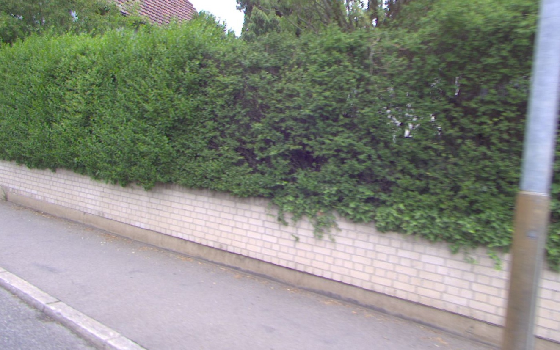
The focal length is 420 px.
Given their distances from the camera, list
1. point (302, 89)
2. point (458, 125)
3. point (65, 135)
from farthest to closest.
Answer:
point (65, 135)
point (302, 89)
point (458, 125)

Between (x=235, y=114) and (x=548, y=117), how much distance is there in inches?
180

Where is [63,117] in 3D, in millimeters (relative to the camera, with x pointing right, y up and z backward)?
(-3709, 949, -7349)

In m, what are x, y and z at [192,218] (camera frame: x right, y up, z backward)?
(-1.27, -0.61, -6.11)

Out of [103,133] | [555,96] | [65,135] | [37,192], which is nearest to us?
[555,96]

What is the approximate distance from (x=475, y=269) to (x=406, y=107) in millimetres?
1652

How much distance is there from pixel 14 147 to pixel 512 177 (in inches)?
352

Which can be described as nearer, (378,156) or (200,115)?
(378,156)

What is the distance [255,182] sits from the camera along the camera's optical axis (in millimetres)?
5310

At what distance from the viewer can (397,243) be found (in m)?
4.35

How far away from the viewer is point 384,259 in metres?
4.43

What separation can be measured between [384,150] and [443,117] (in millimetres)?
663

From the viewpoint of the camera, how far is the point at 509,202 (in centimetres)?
373

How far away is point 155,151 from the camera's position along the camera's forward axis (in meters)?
6.09

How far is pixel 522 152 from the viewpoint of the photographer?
12.4 feet

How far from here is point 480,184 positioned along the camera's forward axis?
380 centimetres

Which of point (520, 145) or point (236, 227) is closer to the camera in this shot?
point (520, 145)

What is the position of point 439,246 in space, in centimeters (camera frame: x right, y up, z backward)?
(159, -69, -410)

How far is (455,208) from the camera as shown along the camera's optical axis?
13.1 feet

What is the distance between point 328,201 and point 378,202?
59 centimetres

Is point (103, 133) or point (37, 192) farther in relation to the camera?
point (37, 192)

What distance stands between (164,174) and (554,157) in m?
5.21

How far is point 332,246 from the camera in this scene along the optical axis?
188 inches
